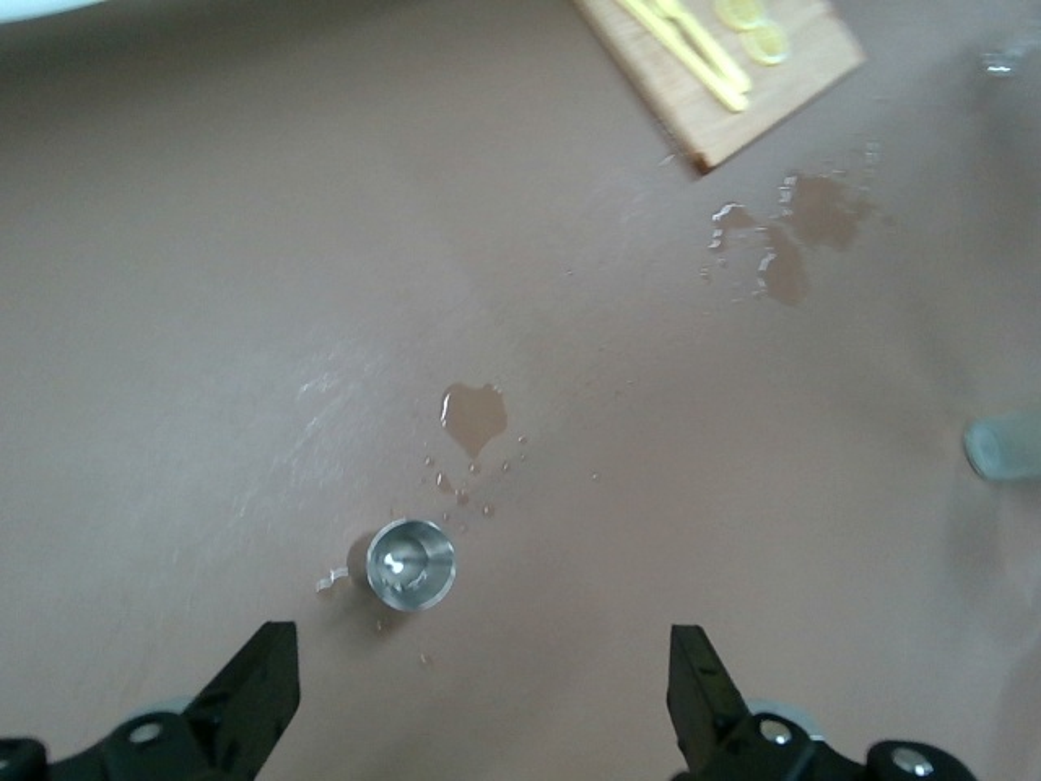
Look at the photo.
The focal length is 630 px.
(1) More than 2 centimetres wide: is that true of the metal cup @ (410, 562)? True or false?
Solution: true
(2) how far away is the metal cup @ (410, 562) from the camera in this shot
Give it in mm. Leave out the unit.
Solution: 344
